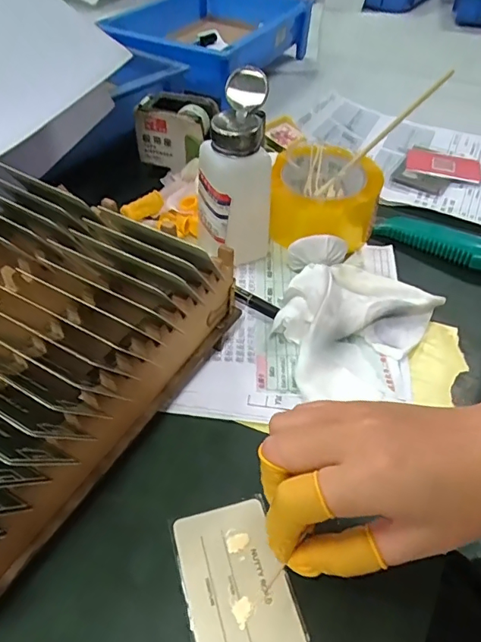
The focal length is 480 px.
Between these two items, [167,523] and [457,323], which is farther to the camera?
[457,323]

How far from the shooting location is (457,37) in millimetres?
872

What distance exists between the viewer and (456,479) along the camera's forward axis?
0.721 feet

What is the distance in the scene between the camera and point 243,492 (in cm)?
30.1

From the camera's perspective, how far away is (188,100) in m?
0.505

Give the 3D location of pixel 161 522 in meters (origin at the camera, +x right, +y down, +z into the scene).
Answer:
(-0.047, 0.119, 0.286)

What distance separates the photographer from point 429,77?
766 mm

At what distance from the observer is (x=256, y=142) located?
378 mm

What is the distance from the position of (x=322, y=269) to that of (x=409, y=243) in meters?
0.124

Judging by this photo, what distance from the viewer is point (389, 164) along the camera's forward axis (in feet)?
1.866

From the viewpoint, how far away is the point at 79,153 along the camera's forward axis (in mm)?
523

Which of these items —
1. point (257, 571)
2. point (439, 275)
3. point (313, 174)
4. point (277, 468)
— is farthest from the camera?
point (313, 174)

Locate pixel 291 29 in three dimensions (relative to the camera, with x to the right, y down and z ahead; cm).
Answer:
(8.0, -45.8, 75.7)

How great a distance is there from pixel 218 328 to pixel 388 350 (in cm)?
13.5

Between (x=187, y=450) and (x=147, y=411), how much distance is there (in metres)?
0.038

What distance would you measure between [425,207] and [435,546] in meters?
0.385

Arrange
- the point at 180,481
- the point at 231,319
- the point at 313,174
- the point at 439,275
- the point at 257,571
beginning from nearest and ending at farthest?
the point at 257,571 → the point at 180,481 → the point at 231,319 → the point at 439,275 → the point at 313,174

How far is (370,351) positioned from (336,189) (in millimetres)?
185

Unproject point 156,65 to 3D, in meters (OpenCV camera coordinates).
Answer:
(-0.098, -0.300, 0.566)

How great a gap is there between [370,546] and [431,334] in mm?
216

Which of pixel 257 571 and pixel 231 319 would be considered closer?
pixel 257 571

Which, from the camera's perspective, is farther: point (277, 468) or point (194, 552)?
point (194, 552)

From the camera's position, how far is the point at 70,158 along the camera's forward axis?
1.719 feet
